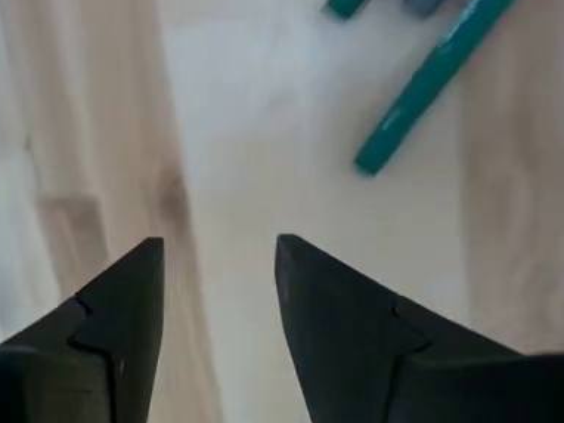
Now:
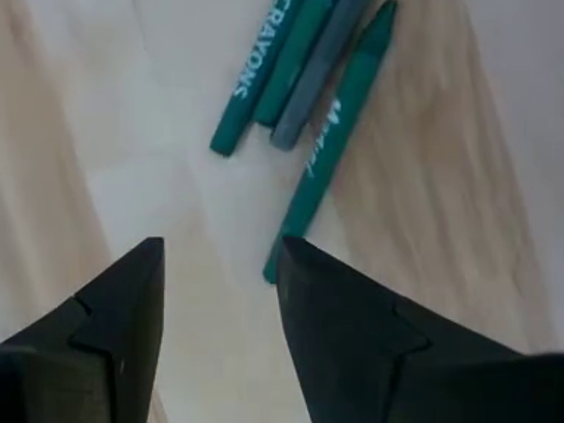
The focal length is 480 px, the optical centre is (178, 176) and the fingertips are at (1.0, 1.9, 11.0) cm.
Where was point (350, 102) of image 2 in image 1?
out of view
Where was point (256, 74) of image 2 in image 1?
out of view
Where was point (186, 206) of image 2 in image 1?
[278, 76]
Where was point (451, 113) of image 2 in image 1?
out of view
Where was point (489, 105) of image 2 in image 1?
out of view
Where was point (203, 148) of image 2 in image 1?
[312, 11]
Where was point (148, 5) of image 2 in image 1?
out of view
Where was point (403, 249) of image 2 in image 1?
[533, 150]
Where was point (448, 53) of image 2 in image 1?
out of view
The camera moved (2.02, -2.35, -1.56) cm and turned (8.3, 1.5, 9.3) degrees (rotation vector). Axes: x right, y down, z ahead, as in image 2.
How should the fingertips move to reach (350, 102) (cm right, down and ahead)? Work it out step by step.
Same point in image 1: out of view, so can't triangulate
Depth by eye ~ 12.9 cm
Right of the camera = (x - centre x) * depth / focal length = (350 - 178) * 12.9 / 480 = 4.6 cm
Down from the camera = (y - centre y) * depth / focal length = (102 - 176) * 12.9 / 480 = -2.0 cm
Offset = (right, down, depth) - fingertips = (4.6, -2.0, 12.9) - (1.0, 1.9, 11.0) = (3.6, -3.9, 1.9) cm
Would closing now pinch that exact spot? no
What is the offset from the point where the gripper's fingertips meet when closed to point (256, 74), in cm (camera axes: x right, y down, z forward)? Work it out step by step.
Same point in image 1: out of view, so can't triangulate
Depth by eye ~ 13.9 cm
Right of the camera = (x - centre x) * depth / focal length = (256 - 178) * 13.9 / 480 = 2.3 cm
Down from the camera = (y - centre y) * depth / focal length = (74 - 176) * 13.9 / 480 = -3.0 cm
Offset = (right, down, depth) - fingertips = (2.3, -3.0, 13.9) - (1.0, 1.9, 11.0) = (1.3, -4.9, 2.9) cm
Would closing now pinch that exact spot? no
